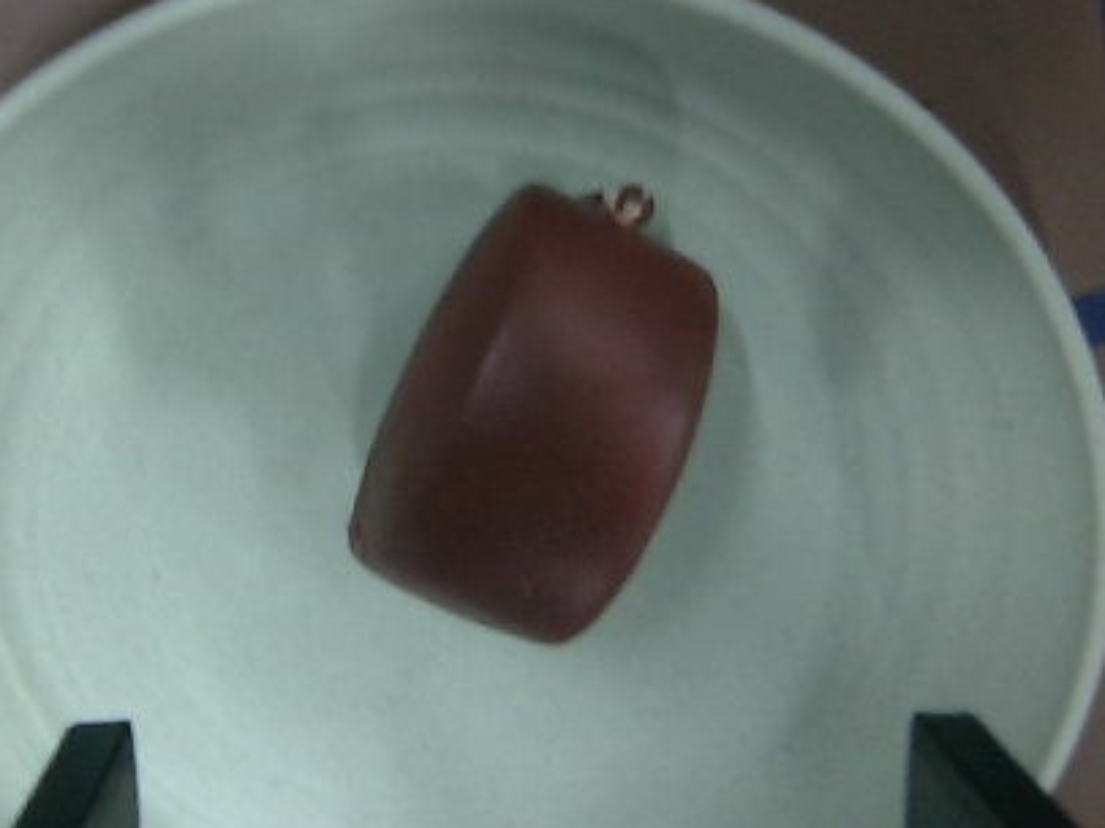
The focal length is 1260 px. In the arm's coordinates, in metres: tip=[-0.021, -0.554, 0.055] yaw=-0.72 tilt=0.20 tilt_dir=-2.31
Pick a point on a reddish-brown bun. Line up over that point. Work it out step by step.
Reddish-brown bun: at (540, 415)
Spot straight below the gripper: (491, 551)
Error right in the picture ≈ 0.005 m
Error up in the picture ≈ 0.039 m
Picture right, in the arm's axes = (cos(yaw), sin(yaw)) = (cos(-0.72), sin(-0.72)) = (0.752, -0.659)
Picture up, in the arm's axes = (-sin(yaw), cos(yaw)) = (0.659, 0.752)
Move = error right * picture right + error up * picture up = 0.005 * (0.752, -0.659) + 0.039 * (0.659, 0.752) = (0.029, 0.026) m
Target = tip + move = (-0.021, -0.554) + (0.029, 0.026) = (0.008, -0.528) m
Distance to move = sqrt(0.029^2 + 0.026^2) = 0.039 m
Already lined up (within 0.02 m)? 0.039 >= 0.02, so no
